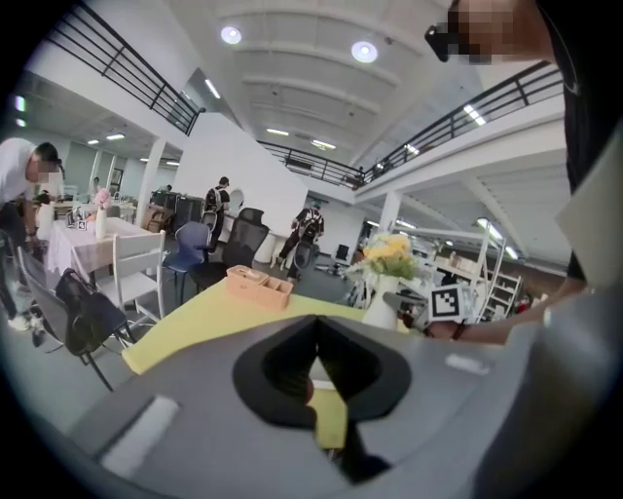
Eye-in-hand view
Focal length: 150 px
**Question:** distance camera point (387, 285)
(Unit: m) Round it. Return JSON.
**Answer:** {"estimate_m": 0.36}

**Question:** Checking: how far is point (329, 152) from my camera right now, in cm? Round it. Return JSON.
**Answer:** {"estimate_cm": 684}

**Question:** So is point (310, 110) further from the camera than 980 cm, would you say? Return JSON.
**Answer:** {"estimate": false}

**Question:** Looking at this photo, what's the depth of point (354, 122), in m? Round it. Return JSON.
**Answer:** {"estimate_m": 4.90}

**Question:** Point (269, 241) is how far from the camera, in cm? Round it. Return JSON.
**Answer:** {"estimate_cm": 330}

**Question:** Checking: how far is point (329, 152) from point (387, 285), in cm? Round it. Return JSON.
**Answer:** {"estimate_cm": 812}

